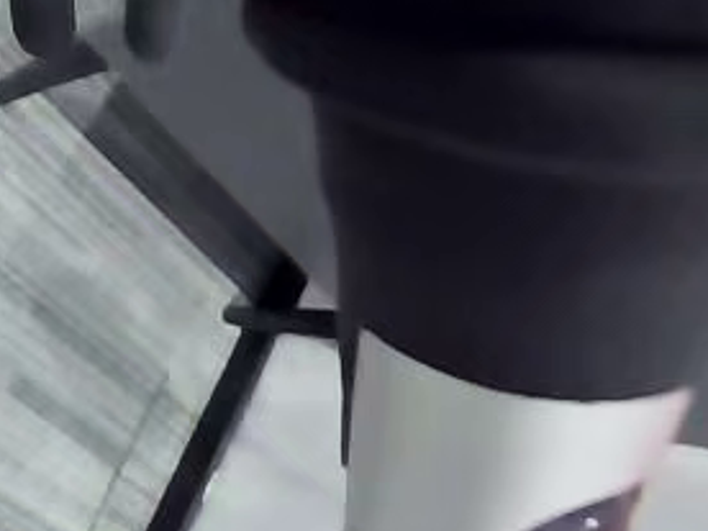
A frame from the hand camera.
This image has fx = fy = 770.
**What's the z-distance of the surface at [586, 265] from the camera? Use inches.**
2.3 inches

**Determine whether the surface at [370, 39] is positioned farther from the camera than the surface at [116, 334].**
no

**Report the point-to-point distance between the surface at [362, 368] and the surface at [47, 67]. Use inches.**
24.9 inches

**Let me know the depth of the surface at [362, 368]. Use inches.**
2.9 inches

